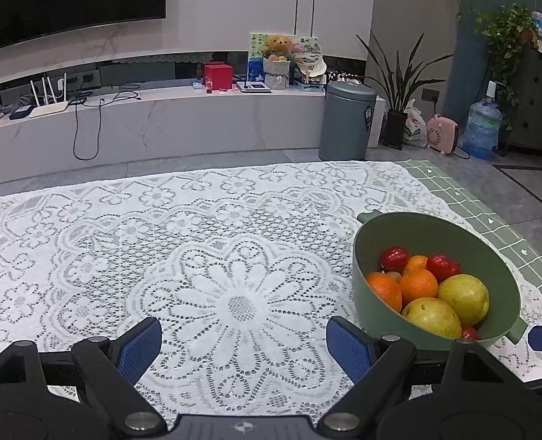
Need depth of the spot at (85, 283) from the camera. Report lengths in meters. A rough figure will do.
about 0.35 meters
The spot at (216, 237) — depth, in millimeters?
about 449 millimeters
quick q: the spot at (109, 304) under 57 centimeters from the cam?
yes
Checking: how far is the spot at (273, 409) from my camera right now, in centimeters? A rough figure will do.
about 26 centimeters
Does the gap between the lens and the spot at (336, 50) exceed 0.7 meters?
yes
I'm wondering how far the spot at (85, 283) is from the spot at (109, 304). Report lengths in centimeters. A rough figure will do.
about 5 centimeters
